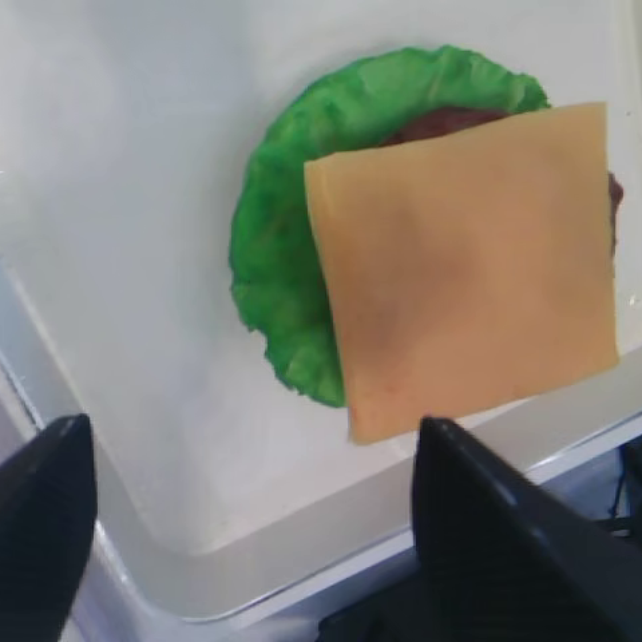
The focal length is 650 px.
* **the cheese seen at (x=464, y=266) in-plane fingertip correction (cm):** 6 to the right, 1 up
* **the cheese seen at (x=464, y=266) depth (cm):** 19
